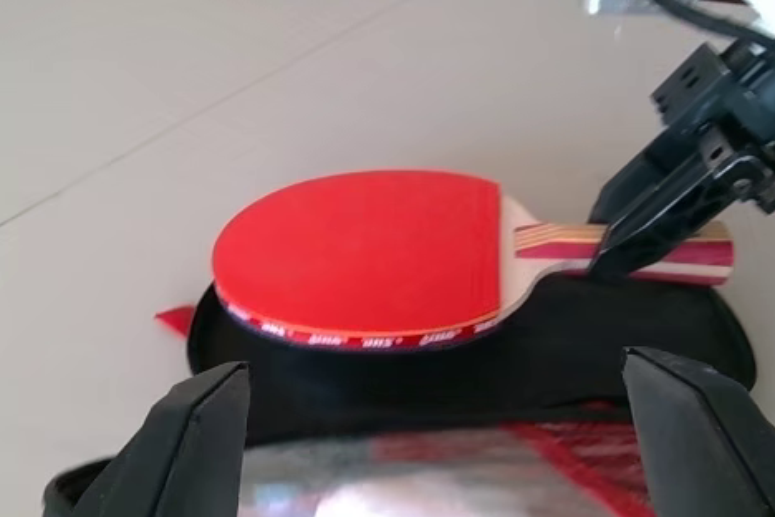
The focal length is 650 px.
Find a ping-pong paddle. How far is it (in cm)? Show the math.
Location: (361, 260)
Endpoints: (212, 260), (590, 260)
Size in the image = 590 - 212 = 378 px
True size ≈ 18.4 cm
Depth = focal length × true size / size in the image = 650 × 18.4 / 378 = 31.6 cm
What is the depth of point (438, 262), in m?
0.311
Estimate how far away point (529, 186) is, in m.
0.439
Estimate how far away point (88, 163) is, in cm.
47.9
